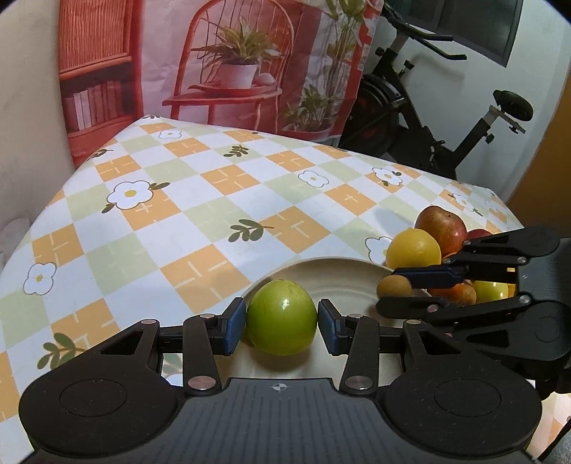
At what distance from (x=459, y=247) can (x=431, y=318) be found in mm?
157

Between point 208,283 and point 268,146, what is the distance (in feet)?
0.92

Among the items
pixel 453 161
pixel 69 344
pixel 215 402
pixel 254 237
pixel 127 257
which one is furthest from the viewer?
pixel 453 161

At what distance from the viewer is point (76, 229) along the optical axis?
0.21 metres

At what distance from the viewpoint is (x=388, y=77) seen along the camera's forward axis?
42.94 inches

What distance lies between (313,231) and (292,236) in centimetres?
2.8

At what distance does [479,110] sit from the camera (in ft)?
3.26

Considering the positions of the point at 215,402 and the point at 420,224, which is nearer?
the point at 215,402

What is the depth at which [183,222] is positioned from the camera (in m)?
0.25

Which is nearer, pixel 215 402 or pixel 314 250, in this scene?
pixel 215 402

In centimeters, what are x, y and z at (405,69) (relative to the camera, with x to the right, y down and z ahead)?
(62.5, -85.6, 102.2)

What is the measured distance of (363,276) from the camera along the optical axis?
221 millimetres

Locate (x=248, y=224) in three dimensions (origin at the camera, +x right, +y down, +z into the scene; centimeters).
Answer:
(-3.3, -1.7, 27.0)

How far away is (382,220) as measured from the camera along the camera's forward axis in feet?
1.06

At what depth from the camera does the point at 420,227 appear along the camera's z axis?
274 millimetres

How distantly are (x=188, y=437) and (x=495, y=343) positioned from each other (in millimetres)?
148

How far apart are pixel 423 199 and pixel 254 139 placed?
0.30 meters

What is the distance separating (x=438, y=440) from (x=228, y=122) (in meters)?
0.92

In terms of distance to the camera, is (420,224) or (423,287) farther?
(420,224)

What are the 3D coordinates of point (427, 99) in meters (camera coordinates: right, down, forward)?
(0.838, -0.809, 1.196)

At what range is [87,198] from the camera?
0.25 m

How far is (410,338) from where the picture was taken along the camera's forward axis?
0.266ft

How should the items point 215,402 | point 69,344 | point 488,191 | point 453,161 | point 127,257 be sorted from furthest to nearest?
point 453,161 → point 488,191 → point 127,257 → point 69,344 → point 215,402
